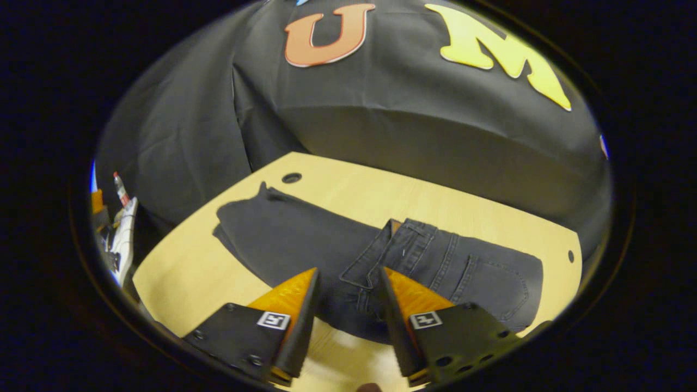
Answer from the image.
Query: Tell me which of the spot at (x=475, y=151) and the spot at (x=396, y=179) is more distant from the lens.
Result: The spot at (x=396, y=179)
Query: Say how far the spot at (x=209, y=166) is from the spot at (x=482, y=242).
Result: Around 35.0 inches
Query: Can you tell how far the spot at (x=275, y=144) is from the camera?
Result: Around 20.1 inches
